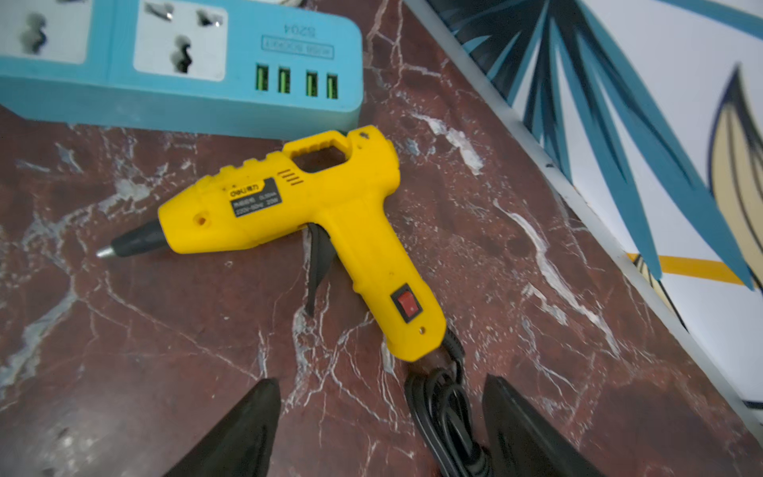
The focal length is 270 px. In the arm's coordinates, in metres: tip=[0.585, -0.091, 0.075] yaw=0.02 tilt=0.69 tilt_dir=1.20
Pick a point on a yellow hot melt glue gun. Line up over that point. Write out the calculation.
Yellow hot melt glue gun: at (288, 207)
Going straight down, the gripper lands at: (353, 353)
Error right in the picture ≈ -0.035 m
Error up in the picture ≈ 0.067 m
Picture right, in the arm's axes = (cos(yaw), sin(yaw)) = (cos(0.02), sin(0.02)) = (1.000, 0.020)
Picture up, in the arm's axes = (-sin(yaw), cos(yaw)) = (-0.020, 1.000)
Move = error right × picture right + error up × picture up = -0.035 × (1.000, 0.020) + 0.067 × (-0.020, 1.000) = (-0.036, 0.066) m
Goal = tip + move = (0.585, -0.091) + (-0.036, 0.066) = (0.549, -0.025) m
Length of the move = √((-0.036)² + 0.066²) = 0.075 m
Lined up to begin with (within 0.02 m)? 0.075 ≥ 0.02, so no
